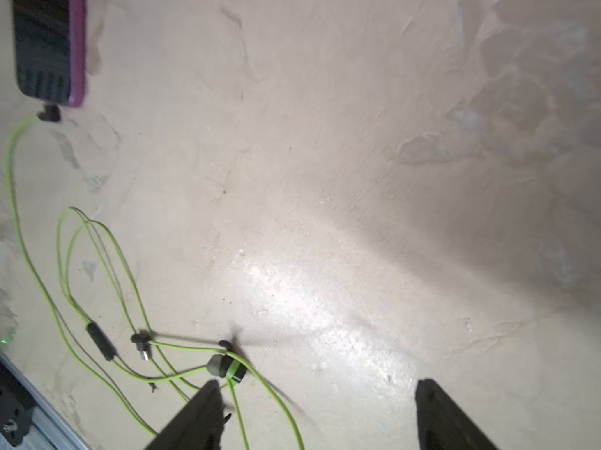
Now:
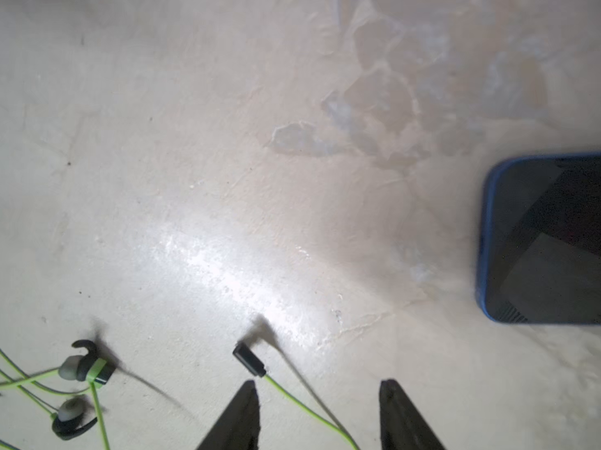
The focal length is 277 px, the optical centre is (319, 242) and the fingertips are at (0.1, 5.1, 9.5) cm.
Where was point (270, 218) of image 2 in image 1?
[393, 225]
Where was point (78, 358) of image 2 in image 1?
[220, 356]
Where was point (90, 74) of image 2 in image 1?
[245, 120]
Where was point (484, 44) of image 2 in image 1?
out of view
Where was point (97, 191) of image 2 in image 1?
[244, 212]
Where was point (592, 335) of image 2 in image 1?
out of view
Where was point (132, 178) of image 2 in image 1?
[272, 199]
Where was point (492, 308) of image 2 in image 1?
out of view
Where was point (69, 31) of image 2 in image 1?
[232, 90]
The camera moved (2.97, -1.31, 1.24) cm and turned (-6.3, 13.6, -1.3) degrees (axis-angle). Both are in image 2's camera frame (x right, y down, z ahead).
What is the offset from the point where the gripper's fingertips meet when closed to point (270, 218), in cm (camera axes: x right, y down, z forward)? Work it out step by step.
Match in image 1: (393, 225)
Lens distortion: small
Corrected for the turn = (393, 225) rotated by (6.3, -13.6, 1.3) degrees = (327, 196)
Parallax in x = 327 - 270 = 57 px
Pixels from centre = 327 - 319 = 8 px
Depth = (focal length × move right - pixels from centre × move ahead) / parallax = (277 × 2.97 - 8 × 1.24) / 57 = (822.69 - 9.92) / 57 = 812.77 / 57 = 14.3 cm
Right of the camera = (x - centre x) × depth / focal length = (270 - 319) × 14.3 / 277 = -2.5 cm
Down from the camera = (y - centre y) × depth / focal length = (218 - 242) × 14.3 / 277 = -1.2 cm
From the fingertips = (right, down, depth) - fingertips = (-2.5, -1.2, 14.3) - (0.1, 5.1, 9.5) = (-2.6, -6.3, 4.8) cm
Would the fingertips close on that exact spot? no
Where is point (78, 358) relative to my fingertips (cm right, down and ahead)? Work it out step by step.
Match in image 1: (220, 356)
Lens distortion: small
Corrected for the turn = (220, 356) rotated by (6.3, -13.6, 1.3) degrees = (141, 330)
Parallax in x = 141 - 78 = 63 px
Pixels from centre = 141 - 319 = -178 px
Depth = (focal length × move right - pixels from centre × move ahead) / parallax = (277 × 2.97 - (-178) × 1.24) / 63 = (822.69 - (-220.72)) / 63 = 1043.41 / 63 = 16.6 cm
Right of the camera ≈ -14.5 cm
Down from the camera ≈ 6.5 cm
From the fingertips = (right, down, depth) - fingertips = (-14.5, 6.5, 16.6) - (0.1, 5.1, 9.5) = (-14.6, 1.4, 7.1) cm
Would the fingertips close on that exact spot? no
